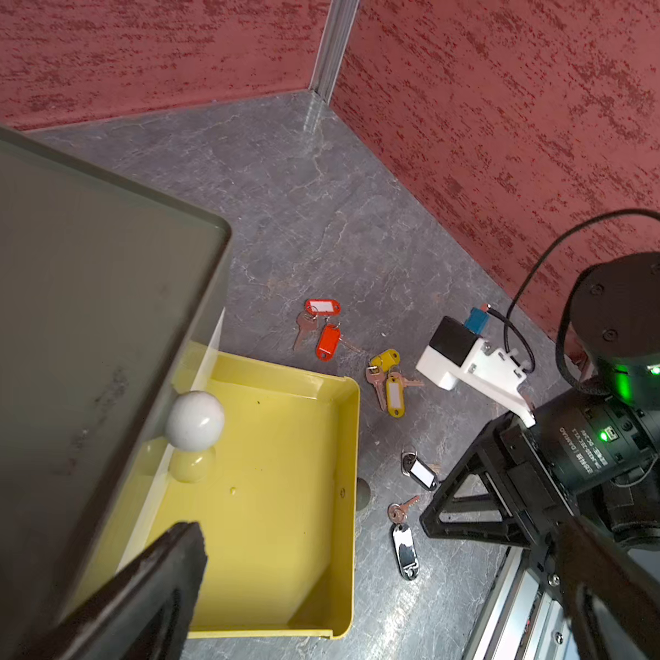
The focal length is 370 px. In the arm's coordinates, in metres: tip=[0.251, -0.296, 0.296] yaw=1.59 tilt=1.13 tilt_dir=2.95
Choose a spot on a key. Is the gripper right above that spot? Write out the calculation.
Key: pixel (307, 322)
Where the gripper would land: (240, 586)
Error right in the picture: about 0.029 m
Error up in the picture: about 0.259 m
Picture right, in the arm's axes = (cos(yaw), sin(yaw)) = (cos(1.59), sin(1.59)) = (-0.019, 1.000)
Picture up, in the arm's axes = (-sin(yaw), cos(yaw)) = (-1.000, -0.019)
Move = error right * picture right + error up * picture up = 0.029 * (-0.019, 1.000) + 0.259 * (-1.000, -0.019) = (-0.260, 0.024) m
Goal = tip + move = (0.251, -0.296) + (-0.260, 0.024) = (-0.009, -0.272) m
Length of the move = sqrt((-0.260)^2 + 0.024^2) = 0.261 m
Lined up (within 0.02 m)? 0.261 >= 0.02, so no
